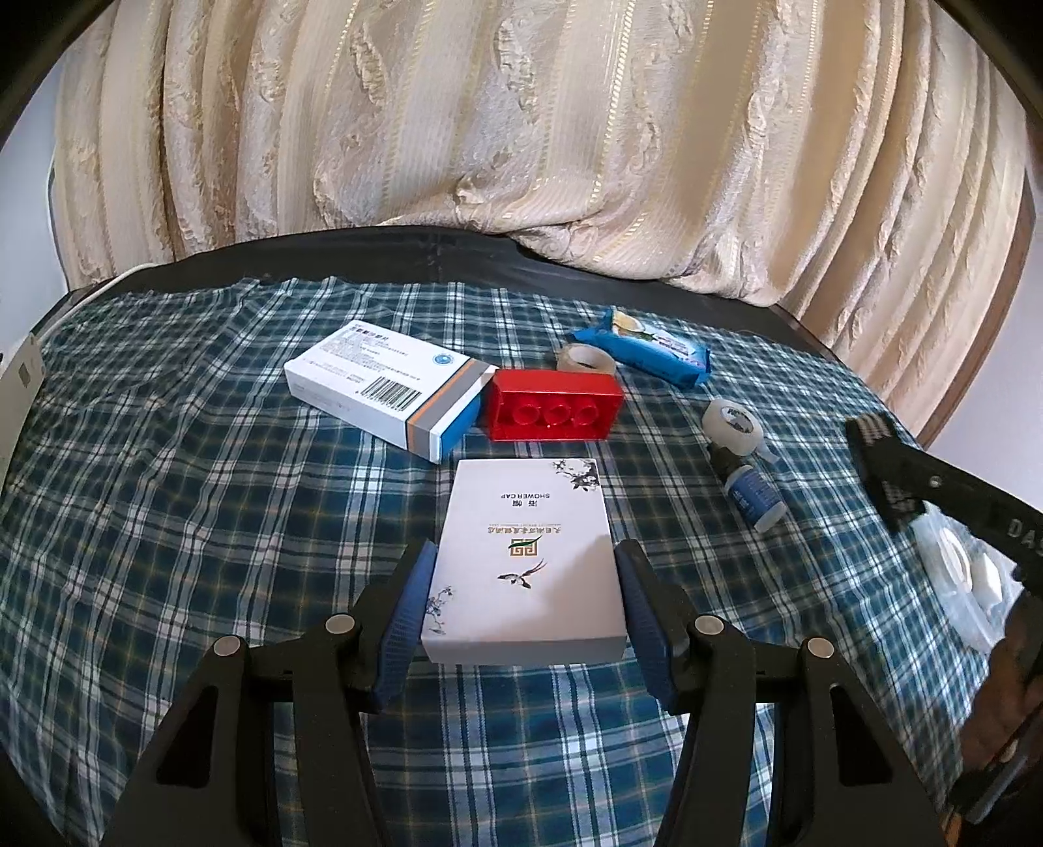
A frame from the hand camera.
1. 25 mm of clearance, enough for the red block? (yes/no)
no
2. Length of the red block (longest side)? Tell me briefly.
Probably 69 mm.
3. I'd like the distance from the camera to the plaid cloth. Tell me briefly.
Looks like 131 mm.
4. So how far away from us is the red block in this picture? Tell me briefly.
Close to 190 mm.
